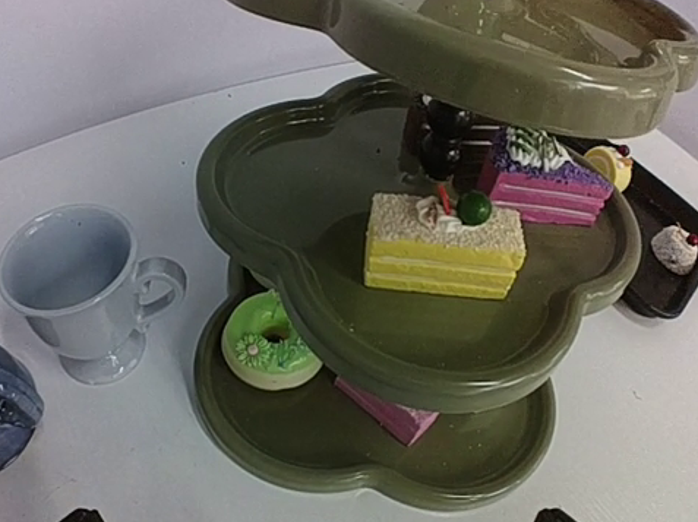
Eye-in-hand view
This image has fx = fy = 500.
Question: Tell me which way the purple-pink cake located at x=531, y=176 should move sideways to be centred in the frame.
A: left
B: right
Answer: A

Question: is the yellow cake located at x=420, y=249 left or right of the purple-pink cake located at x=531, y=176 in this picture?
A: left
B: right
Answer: A

